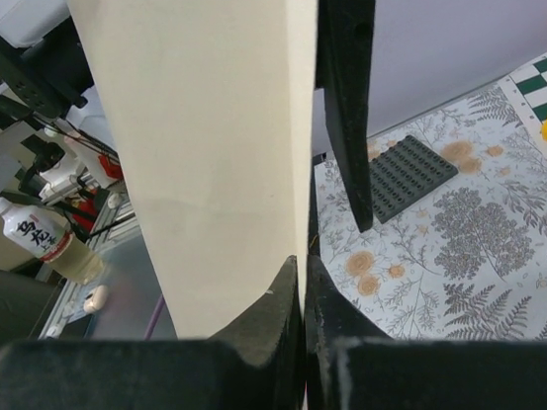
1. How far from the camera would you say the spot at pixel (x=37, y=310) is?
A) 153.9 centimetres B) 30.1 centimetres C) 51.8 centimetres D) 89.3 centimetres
A
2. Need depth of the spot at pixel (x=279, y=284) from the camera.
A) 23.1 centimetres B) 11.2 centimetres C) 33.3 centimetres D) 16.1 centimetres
B
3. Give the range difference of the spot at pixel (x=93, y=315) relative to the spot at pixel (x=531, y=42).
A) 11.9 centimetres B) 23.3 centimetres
A
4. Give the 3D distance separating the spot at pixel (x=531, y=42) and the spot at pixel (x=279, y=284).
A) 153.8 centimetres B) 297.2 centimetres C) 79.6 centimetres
C
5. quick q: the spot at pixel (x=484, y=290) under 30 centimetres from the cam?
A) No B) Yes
A
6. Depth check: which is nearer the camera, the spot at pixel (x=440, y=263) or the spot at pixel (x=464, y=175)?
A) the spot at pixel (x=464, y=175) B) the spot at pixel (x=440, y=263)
B
